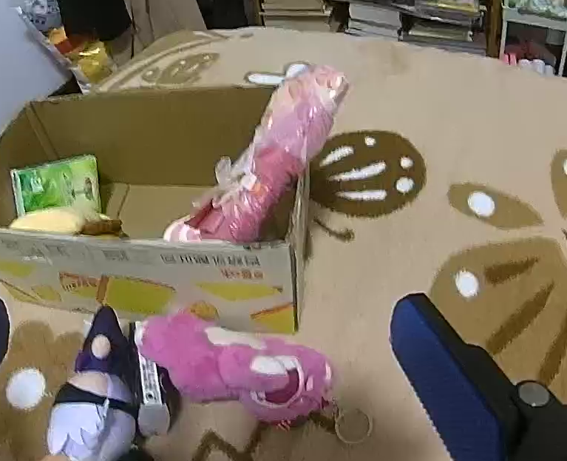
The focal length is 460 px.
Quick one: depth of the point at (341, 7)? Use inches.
46.4 inches.
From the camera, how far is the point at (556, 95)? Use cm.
49.0 centimetres.
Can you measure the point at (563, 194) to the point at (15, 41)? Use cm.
137.6 centimetres.
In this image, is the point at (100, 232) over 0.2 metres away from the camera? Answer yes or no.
Yes.
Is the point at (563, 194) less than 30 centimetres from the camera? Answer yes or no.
No.
